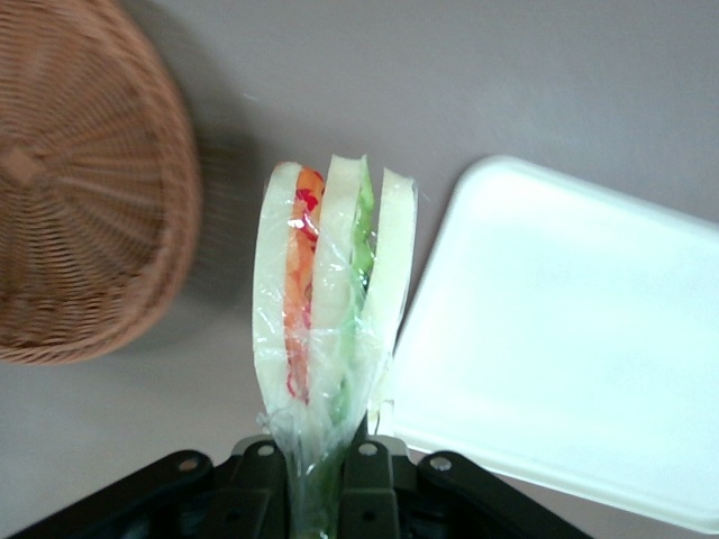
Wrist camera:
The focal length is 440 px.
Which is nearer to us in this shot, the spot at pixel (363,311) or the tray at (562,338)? The spot at pixel (363,311).
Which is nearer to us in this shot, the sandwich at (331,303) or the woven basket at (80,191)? The sandwich.
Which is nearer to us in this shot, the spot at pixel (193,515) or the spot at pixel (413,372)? The spot at pixel (193,515).
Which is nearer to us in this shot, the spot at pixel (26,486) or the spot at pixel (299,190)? The spot at pixel (299,190).
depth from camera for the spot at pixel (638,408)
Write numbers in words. Fifteen inches.
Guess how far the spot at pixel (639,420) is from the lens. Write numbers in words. Fifteen inches.
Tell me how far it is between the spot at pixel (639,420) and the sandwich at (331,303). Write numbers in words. Fifteen inches.
